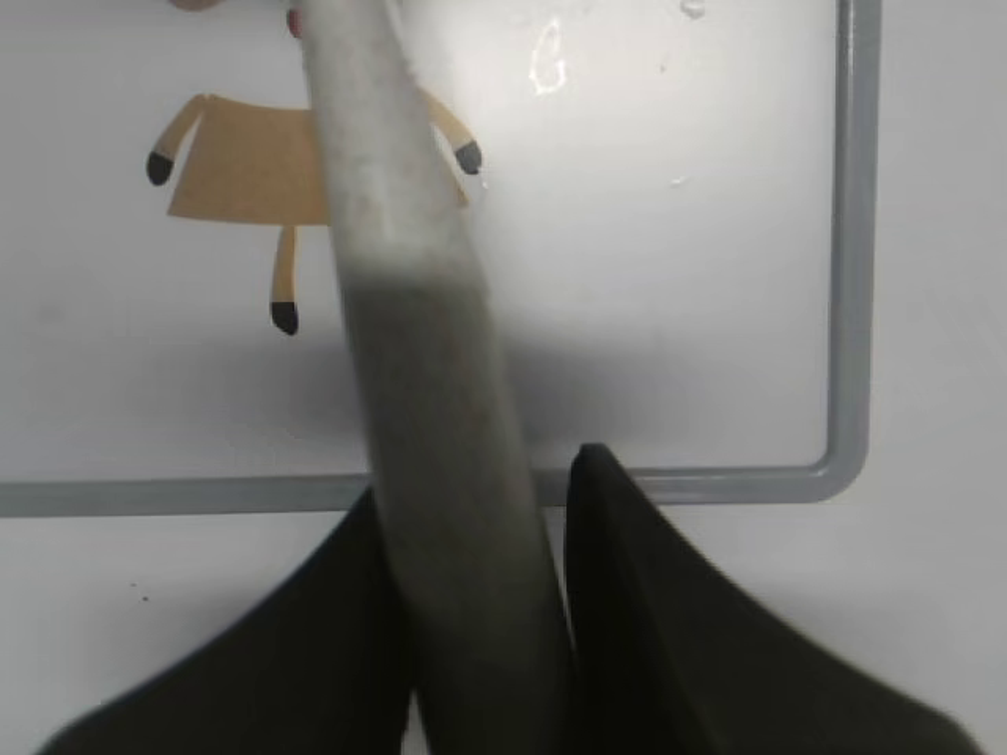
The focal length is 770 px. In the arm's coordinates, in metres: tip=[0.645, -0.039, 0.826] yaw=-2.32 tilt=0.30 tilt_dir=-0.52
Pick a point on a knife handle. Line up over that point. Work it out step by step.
Knife handle: pixel (450, 474)
Where the gripper would land: (499, 510)
Error right in the image ≈ -0.003 m
Error up in the image ≈ 0.016 m
Image right, in the arm's axes = (cos(yaw), sin(yaw)) = (cos(-2.32), sin(-2.32)) = (-0.681, -0.732)
Image up, in the arm's axes = (-sin(yaw), cos(yaw)) = (0.732, -0.681)
Move = error right × image right + error up × image up = -0.003 × (-0.681, -0.732) + 0.016 × (0.732, -0.681) = (0.014, -0.009) m
Goal = tip + move = (0.645, -0.039) + (0.014, -0.009) = (0.659, -0.048) m
Length of the move = √(0.014² + (-0.009)²) = 0.017 m
Lined up before the move (within 0.02 m)? 0.017 < 0.02, so yes
